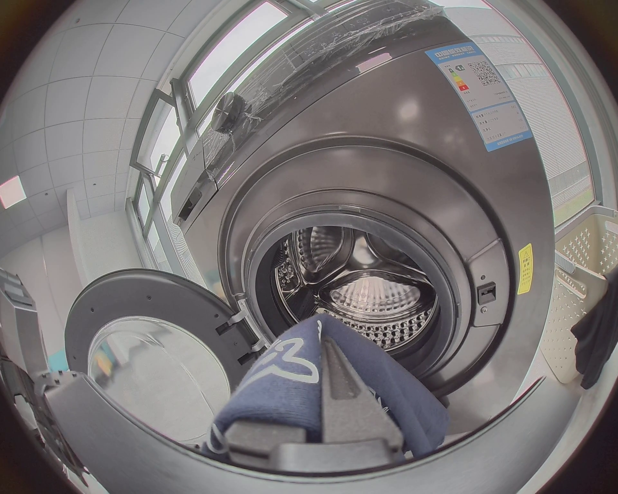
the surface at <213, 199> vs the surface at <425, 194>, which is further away the surface at <213, 199>
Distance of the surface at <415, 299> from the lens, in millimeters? 432 mm
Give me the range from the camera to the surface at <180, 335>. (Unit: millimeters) 233 mm
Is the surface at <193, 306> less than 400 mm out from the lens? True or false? true
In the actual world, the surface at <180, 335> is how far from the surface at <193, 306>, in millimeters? 61 mm
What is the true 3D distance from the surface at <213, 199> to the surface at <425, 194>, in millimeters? 291 mm
